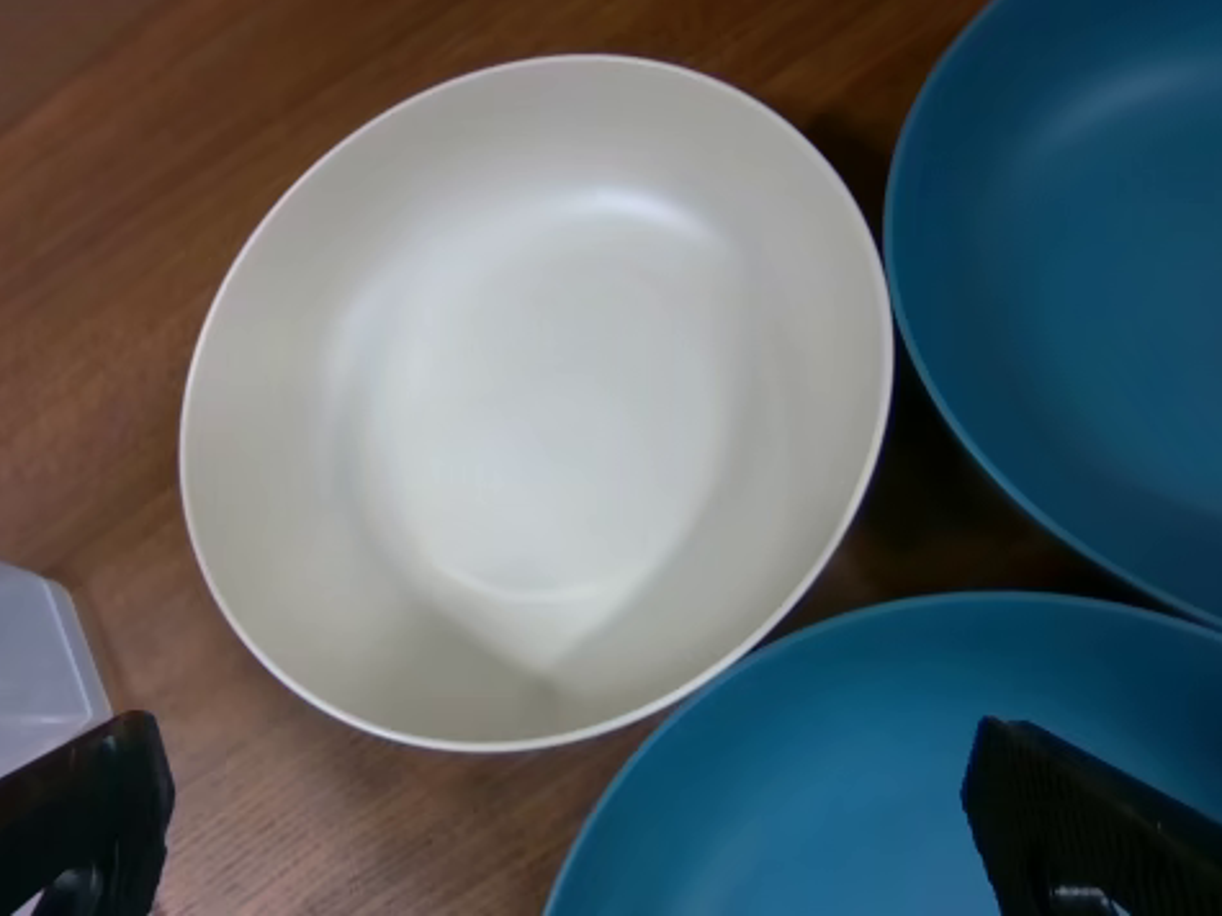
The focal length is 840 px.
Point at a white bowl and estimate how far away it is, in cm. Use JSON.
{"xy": [541, 366], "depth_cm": 27.7}
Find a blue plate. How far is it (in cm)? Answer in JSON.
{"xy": [783, 809], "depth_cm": 20.6}
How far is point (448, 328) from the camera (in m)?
0.29
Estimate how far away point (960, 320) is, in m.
0.23
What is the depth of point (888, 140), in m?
0.28
